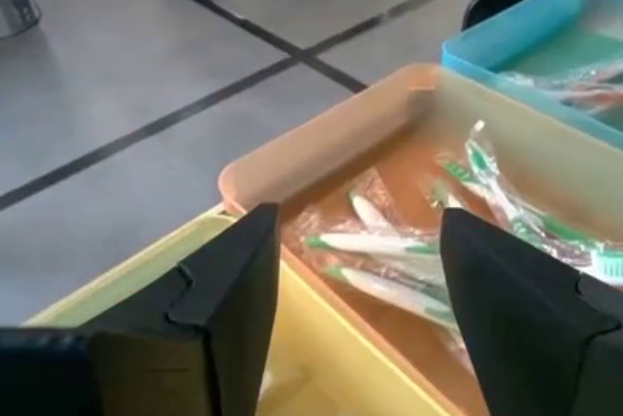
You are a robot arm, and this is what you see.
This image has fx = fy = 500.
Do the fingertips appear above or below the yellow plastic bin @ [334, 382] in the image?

above

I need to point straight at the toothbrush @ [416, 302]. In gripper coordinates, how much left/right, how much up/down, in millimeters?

right 43, then down 112

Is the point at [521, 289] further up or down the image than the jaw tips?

down

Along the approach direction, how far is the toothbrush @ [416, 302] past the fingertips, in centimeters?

12.6

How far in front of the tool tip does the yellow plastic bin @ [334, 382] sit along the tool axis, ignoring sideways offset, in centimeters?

9.5

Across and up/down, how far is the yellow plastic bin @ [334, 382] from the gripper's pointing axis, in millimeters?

left 1, then down 136

